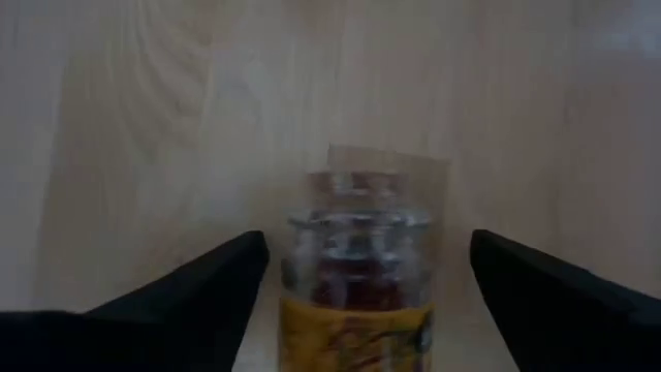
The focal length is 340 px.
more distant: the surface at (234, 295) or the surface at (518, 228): The surface at (518, 228).
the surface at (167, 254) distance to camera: 10.4 centimetres.
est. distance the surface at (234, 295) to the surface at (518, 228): 9.6 centimetres.
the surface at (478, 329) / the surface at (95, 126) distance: 14.1 centimetres.
